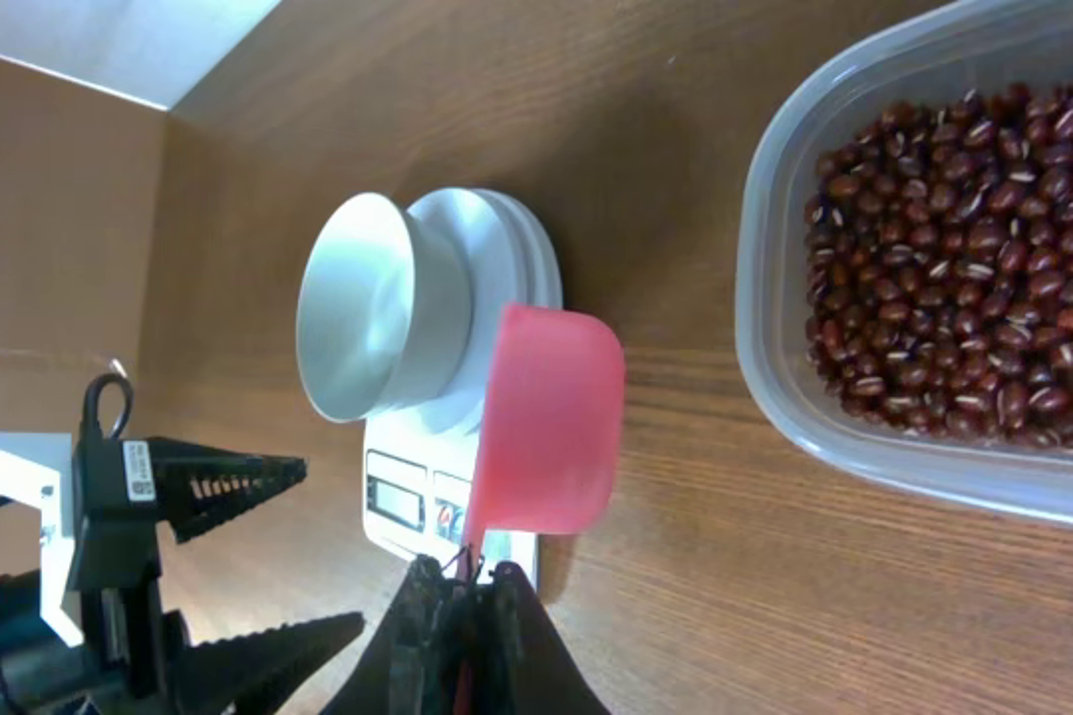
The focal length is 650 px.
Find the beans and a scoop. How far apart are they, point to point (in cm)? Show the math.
Beans: at (982, 259), depth ≈ 16.7 cm
Scoop: at (549, 418), depth ≈ 10.9 cm
Gap in the image plane ≈ 12.5 cm
Depth gap = 16.7 - 10.9 = 5.8 cm
Total distance = sqrt(gap in the image plane^2 + depth gap^2) = sqrt(12.5^2 + 5.8^2) = 13.8 cm
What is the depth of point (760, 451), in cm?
25.4
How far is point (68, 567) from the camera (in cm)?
22.3
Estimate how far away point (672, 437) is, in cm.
28.4
